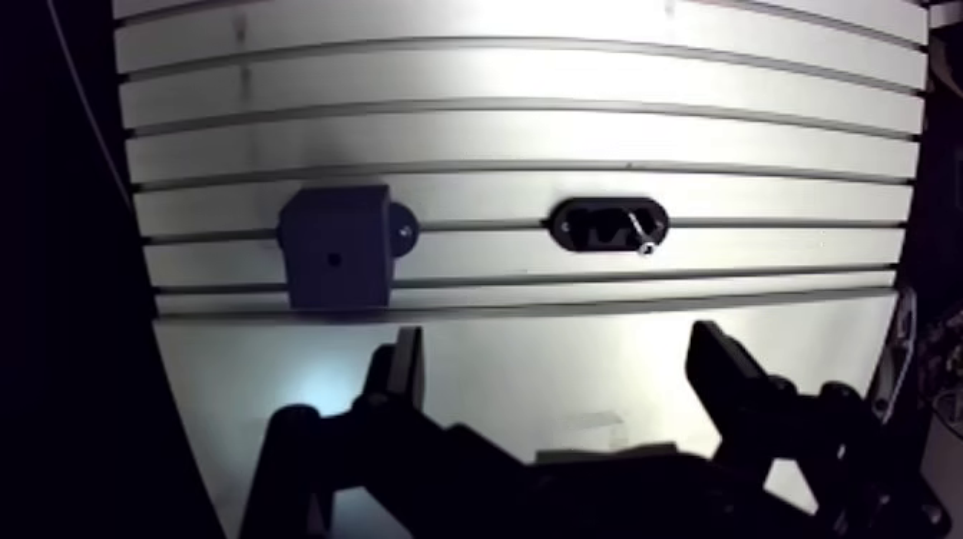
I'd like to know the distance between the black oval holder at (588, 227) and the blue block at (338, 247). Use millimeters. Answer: 200 mm.
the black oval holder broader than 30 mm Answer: Yes.
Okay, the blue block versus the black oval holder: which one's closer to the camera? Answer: The blue block.
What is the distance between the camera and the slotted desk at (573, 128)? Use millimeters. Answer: 425 mm.
